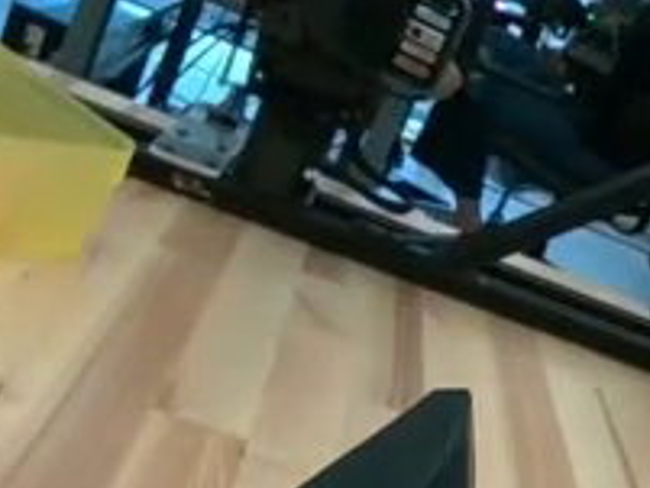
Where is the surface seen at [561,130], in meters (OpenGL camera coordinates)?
(0.573, 0.276, -2.496)

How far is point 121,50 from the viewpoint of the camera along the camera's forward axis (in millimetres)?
2638

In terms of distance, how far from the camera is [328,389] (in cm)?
56.9

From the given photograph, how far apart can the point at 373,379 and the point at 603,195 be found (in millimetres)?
259

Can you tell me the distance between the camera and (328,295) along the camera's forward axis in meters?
0.695

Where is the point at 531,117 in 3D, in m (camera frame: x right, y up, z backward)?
(0.502, 0.306, -2.501)

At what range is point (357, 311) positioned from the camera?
686mm

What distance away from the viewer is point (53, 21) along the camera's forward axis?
2777mm

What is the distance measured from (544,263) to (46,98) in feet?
1.454

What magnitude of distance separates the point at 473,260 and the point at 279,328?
217mm

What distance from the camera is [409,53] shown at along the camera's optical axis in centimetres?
58.3

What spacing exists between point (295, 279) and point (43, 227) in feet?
0.570

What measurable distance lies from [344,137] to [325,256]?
0.124 meters

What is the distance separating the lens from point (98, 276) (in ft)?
1.967

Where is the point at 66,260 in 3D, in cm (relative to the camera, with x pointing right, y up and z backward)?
(-13.3, -0.9, -60.1)

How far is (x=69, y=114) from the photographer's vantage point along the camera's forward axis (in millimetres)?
614

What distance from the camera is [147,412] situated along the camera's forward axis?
19.22 inches
